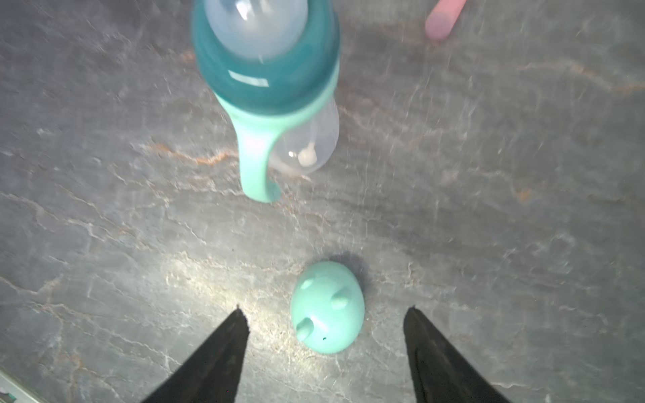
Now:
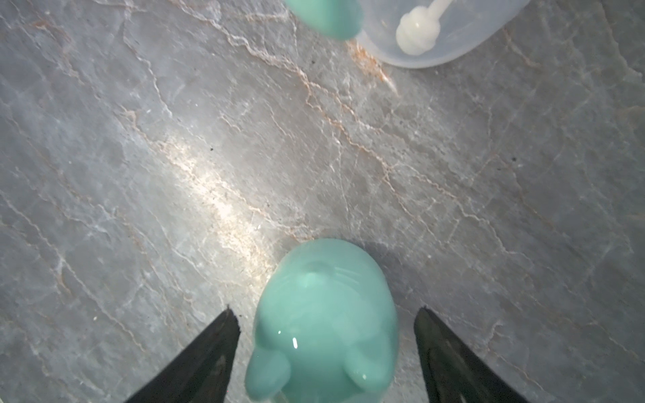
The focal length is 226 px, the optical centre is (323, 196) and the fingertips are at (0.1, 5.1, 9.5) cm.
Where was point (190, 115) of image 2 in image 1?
[216, 238]
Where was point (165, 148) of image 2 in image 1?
[207, 262]
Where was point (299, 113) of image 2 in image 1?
[270, 211]
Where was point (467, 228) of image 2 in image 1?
[372, 225]
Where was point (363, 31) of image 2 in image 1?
[285, 165]
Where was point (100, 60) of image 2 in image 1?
[159, 233]
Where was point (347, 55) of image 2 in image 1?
[281, 175]
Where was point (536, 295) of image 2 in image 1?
[419, 240]
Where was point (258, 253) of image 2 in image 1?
[277, 292]
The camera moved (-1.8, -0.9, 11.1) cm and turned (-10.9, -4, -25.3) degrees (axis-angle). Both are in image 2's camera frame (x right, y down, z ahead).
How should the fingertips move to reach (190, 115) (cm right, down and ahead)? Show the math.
In image 1: (216, 238)
Lens distortion: small
Without the rotation = (216, 238) rotated by (10.9, 4, 25.3) degrees = (236, 151)
Parallax in x = 236 - 190 = 46 px
Pixels from centre = 236 - 323 = -87 px
Depth = (focal length * move right - pixels from centre * move ahead) / parallax = (226 * (-1.8) - (-87) * 11.1) / 46 = (-406.8 - (-965.7)) / 46 = 558.9 / 46 = 12.2 cm
Right of the camera ~ -7.2 cm
Down from the camera ~ -4.1 cm
From the fingertips = (right, down, depth) - fingertips = (-7.2, -4.1, 12.2) - (0.1, 5.1, 9.5) = (-7.3, -9.2, 2.7) cm
Would closing now pinch that exact spot? no
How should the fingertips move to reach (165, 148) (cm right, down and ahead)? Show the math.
In image 1: (207, 262)
Lens distortion: small
Without the rotation = (207, 262) rotated by (10.9, 4, 25.3) degrees = (220, 168)
Parallax in x = 220 - 165 = 55 px
Pixels from centre = 220 - 323 = -103 px
Depth = (focal length * move right - pixels from centre * move ahead) / parallax = (226 * (-1.8) - (-103) * 11.1) / 55 = (-406.8 - (-1143.3)) / 55 = 736.5 / 55 = 13.4 cm
Right of the camera ~ -9.5 cm
Down from the camera ~ -2.6 cm
From the fingertips = (right, down, depth) - fingertips = (-9.5, -2.6, 13.4) - (0.1, 5.1, 9.5) = (-9.6, -7.7, 3.9) cm
Would closing now pinch that exact spot? no
